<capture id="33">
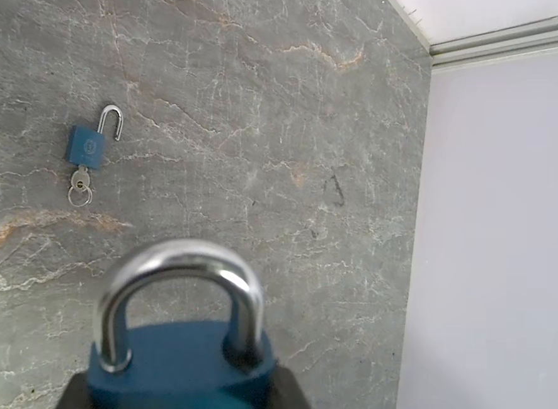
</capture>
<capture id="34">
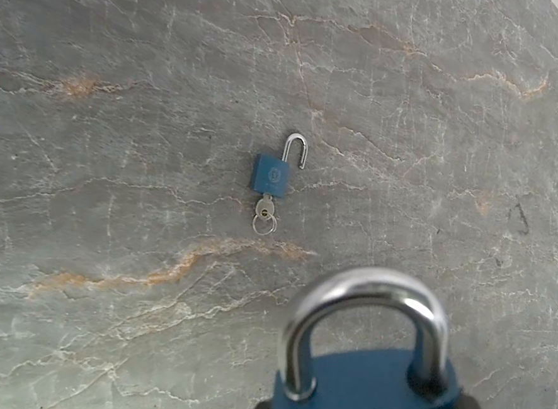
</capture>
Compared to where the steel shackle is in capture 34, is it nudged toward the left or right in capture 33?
left
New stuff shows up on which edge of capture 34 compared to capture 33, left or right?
left
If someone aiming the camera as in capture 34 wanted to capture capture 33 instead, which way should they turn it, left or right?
right
